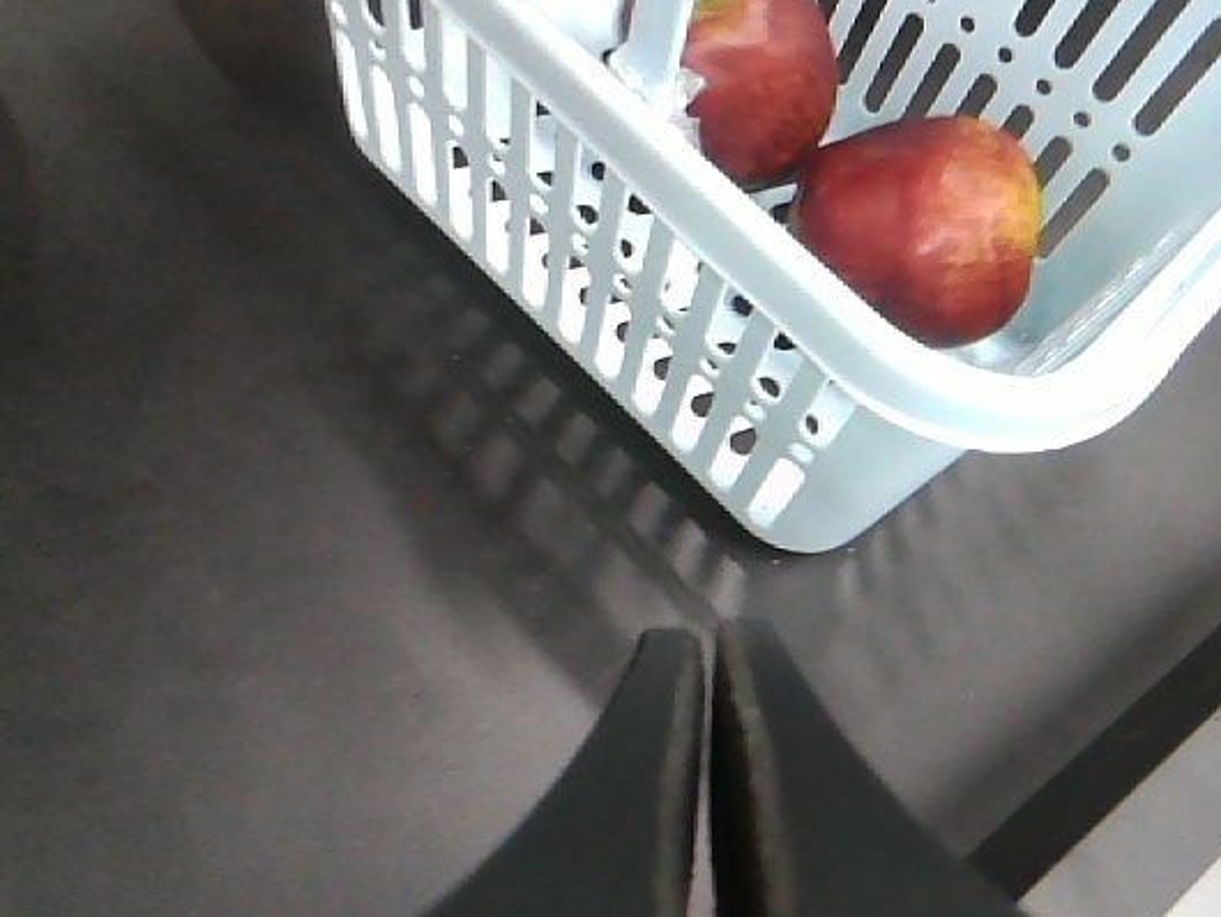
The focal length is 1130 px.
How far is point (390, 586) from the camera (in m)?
0.324
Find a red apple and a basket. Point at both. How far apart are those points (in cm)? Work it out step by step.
Red apple: pixel (924, 210), depth ≈ 33.8 cm
Basket: pixel (1185, 63), depth ≈ 34.2 cm
Offset across the image ≈ 9.0 cm
Depth offset = 34.2 - 33.8 = 0.4 cm
Distance = √(offset across the image² + depth offset²) = √(9.0² + 0.4²) = 9.0 cm
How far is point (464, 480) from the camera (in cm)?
34.5
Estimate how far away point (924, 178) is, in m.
0.339
